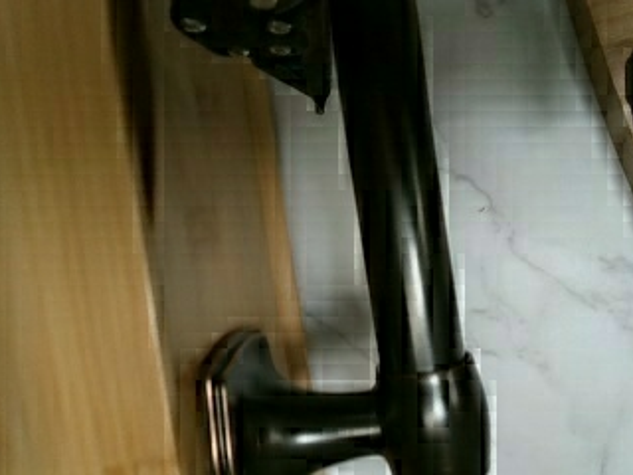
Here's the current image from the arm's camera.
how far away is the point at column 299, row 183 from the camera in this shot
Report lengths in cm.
~24.1 cm.
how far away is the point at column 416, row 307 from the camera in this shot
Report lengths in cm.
~14.6 cm.
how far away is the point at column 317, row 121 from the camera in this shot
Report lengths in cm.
~23.9 cm.
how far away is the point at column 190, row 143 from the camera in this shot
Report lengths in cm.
~15.2 cm.
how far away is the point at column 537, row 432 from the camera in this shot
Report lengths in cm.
~23.2 cm.
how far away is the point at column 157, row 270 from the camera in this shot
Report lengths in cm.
~11.6 cm.
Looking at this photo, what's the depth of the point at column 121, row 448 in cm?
~11.3 cm.
